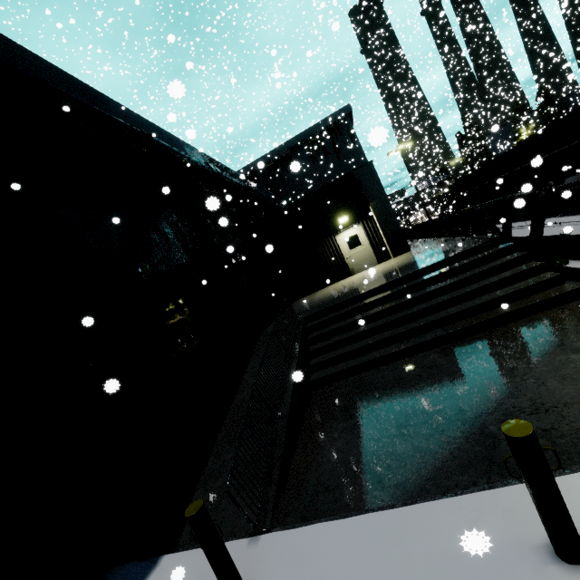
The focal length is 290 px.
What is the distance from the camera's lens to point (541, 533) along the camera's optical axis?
8.48 feet

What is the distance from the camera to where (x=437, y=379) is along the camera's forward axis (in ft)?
18.7

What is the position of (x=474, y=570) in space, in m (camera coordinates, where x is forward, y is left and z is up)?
(2.55, -1.62, -2.47)

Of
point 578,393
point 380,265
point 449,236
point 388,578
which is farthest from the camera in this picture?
point 380,265

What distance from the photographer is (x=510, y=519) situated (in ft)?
9.15

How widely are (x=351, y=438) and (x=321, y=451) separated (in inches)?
23.0

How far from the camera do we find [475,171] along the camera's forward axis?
67.4 feet

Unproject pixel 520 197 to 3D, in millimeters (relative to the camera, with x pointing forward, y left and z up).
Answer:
(7891, -6276, 2527)

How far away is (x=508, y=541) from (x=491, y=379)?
2877 millimetres

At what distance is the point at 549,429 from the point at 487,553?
187 centimetres

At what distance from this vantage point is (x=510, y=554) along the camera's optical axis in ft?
8.36

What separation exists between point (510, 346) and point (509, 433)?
13.9 ft

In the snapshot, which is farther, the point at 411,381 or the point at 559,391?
the point at 411,381

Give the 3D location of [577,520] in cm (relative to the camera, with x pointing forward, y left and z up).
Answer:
(255, -253, -203)

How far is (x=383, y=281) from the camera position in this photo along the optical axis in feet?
32.5

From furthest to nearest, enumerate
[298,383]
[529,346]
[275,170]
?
[275,170] > [298,383] > [529,346]

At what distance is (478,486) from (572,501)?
0.82m

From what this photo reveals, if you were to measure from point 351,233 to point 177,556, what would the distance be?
1439cm

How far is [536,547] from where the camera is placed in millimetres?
2508

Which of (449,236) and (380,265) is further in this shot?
(380,265)

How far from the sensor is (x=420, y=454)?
4125 mm

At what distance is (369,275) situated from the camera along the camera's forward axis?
508 inches

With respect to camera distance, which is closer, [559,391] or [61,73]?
[559,391]
